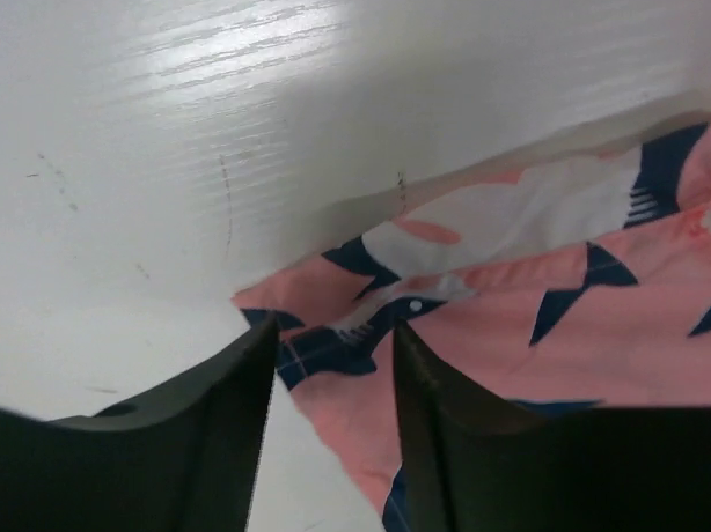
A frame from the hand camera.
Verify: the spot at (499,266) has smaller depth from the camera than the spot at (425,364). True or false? False
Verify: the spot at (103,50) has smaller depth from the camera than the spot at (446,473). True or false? False
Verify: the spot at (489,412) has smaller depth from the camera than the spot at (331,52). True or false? True
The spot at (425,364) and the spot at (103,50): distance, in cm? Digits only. 11.8
